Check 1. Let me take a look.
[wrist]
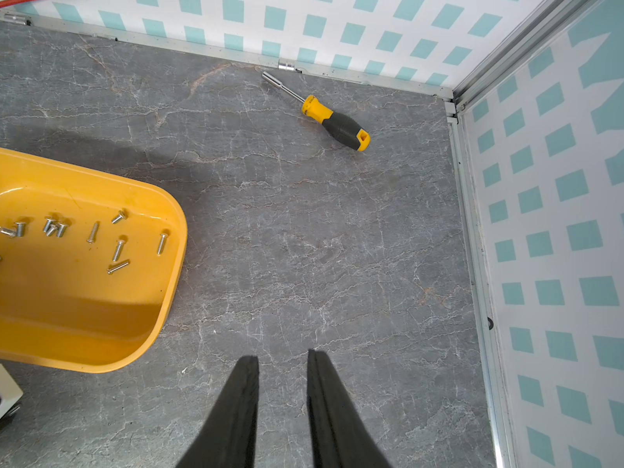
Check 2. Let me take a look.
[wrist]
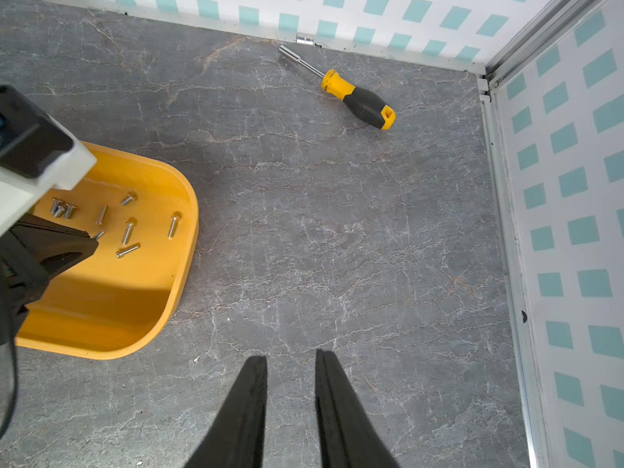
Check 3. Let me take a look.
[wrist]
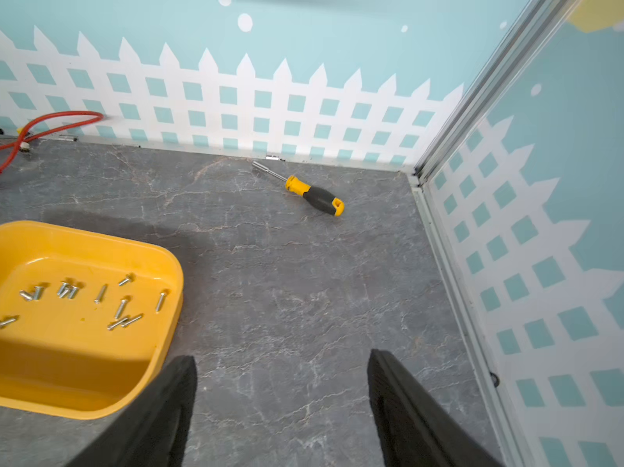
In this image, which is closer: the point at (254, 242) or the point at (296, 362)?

point at (296, 362)

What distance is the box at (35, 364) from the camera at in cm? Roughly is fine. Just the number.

26

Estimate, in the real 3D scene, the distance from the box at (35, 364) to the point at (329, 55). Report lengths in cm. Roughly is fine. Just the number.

55

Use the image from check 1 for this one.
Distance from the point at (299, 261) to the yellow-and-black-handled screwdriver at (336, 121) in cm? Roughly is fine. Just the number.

20

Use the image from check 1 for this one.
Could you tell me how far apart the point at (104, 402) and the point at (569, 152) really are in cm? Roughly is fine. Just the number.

62

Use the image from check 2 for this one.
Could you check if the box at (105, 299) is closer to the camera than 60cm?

Yes

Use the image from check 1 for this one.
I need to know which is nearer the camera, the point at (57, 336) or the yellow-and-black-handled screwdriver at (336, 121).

point at (57, 336)

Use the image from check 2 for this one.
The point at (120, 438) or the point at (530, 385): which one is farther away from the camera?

point at (530, 385)

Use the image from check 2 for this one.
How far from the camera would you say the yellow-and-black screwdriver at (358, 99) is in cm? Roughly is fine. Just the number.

35

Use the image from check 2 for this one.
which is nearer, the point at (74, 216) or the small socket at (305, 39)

point at (74, 216)

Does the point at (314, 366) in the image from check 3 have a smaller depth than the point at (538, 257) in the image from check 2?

Yes

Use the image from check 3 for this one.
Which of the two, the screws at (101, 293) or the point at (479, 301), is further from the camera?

point at (479, 301)

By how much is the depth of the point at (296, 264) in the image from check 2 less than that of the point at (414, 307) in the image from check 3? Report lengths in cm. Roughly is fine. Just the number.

10

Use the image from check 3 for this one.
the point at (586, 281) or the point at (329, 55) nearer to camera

point at (586, 281)

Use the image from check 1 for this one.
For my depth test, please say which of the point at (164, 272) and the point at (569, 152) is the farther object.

point at (569, 152)

